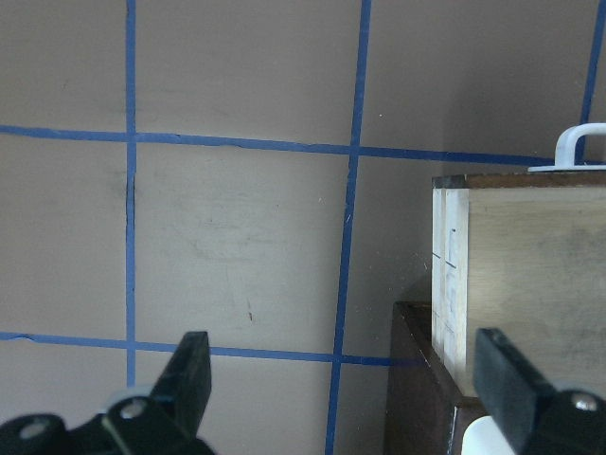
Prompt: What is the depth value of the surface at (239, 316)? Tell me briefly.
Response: Depth: 49.7 cm.

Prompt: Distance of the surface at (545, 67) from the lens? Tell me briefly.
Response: 45.4 cm.

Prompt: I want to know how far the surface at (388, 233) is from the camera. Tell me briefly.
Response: 48.2 cm, roughly.

